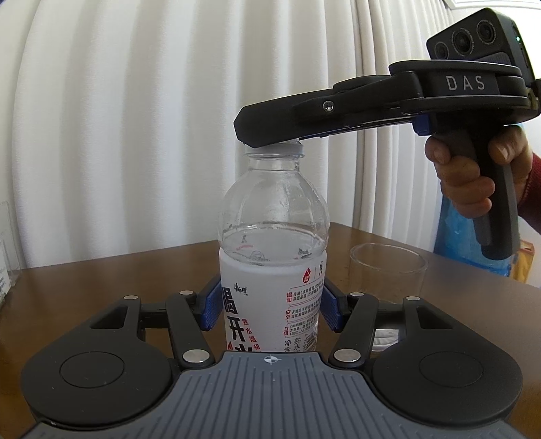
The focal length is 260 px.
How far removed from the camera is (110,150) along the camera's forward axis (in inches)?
15.49

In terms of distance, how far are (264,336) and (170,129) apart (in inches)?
17.53

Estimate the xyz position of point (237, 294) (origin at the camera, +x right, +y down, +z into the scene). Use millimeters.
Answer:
(-16, 37, 121)

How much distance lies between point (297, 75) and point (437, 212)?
1026 mm

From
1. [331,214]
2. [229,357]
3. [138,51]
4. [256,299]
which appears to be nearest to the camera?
[229,357]

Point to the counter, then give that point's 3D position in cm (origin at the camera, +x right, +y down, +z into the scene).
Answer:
(111, 281), at (-23.2, 8.9, 31.2)

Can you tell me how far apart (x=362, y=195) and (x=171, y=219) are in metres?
0.54

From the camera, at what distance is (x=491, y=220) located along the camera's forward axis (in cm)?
13.4

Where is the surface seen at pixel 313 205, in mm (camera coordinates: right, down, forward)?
(21, -7, 122)

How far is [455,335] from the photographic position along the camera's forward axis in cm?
5.9

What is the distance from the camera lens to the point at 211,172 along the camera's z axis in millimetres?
528

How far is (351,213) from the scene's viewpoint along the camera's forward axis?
0.75m

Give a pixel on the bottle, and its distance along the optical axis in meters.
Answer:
(273, 267), 0.116 meters

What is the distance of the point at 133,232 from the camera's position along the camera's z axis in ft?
1.51

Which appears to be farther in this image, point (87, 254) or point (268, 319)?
point (87, 254)

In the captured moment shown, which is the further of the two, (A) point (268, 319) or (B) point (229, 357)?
(A) point (268, 319)

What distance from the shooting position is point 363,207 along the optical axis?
2.399ft

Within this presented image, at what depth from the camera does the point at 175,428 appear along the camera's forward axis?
0.04 meters

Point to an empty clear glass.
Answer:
[387,271]

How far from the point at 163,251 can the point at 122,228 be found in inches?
3.98
